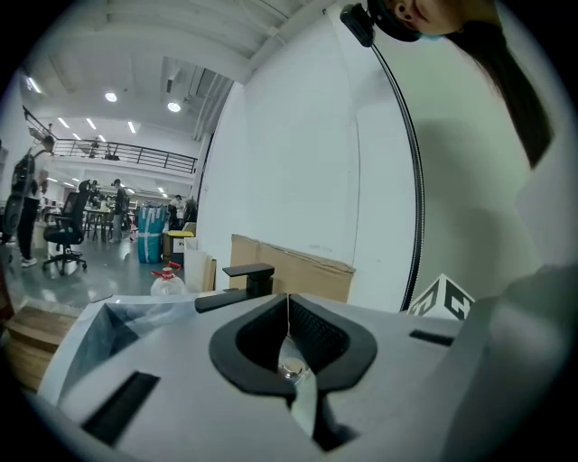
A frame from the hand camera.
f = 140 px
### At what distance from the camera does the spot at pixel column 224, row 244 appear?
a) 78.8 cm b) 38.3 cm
a)

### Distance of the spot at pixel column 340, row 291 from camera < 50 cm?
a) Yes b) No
a)

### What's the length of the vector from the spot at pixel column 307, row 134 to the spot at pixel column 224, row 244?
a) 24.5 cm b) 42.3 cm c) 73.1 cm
c)

